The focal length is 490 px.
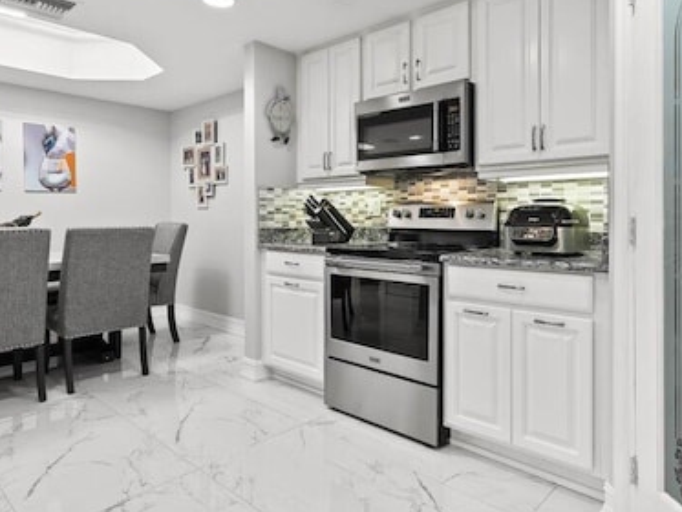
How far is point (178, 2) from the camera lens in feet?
8.85

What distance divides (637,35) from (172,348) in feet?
12.7

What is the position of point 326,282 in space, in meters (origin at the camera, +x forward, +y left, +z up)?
(2.88, 0.08, -0.14)

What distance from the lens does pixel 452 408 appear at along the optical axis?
2288mm

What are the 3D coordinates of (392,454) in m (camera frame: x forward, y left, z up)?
(2.32, -0.24, -0.90)

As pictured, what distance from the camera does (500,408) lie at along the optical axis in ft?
6.95

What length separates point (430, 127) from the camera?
2578mm

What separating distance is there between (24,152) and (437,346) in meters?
4.28

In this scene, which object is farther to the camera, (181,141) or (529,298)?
(181,141)

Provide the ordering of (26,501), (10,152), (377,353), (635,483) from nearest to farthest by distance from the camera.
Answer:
(635,483) → (26,501) → (377,353) → (10,152)

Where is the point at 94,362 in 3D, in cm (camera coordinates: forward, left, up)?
(380, 181, -77)

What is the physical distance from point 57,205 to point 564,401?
4.71 m

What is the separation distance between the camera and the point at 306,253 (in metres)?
3.02

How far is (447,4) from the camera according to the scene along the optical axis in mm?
2530

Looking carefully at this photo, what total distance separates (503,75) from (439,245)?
0.97 m

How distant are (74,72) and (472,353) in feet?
13.8

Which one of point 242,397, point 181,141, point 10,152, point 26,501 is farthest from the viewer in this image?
point 181,141

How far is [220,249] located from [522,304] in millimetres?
3491

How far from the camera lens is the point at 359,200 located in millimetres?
3481

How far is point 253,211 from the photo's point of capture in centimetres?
331

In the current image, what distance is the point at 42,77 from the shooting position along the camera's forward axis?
4292mm

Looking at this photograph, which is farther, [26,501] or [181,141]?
[181,141]

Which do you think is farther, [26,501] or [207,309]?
[207,309]
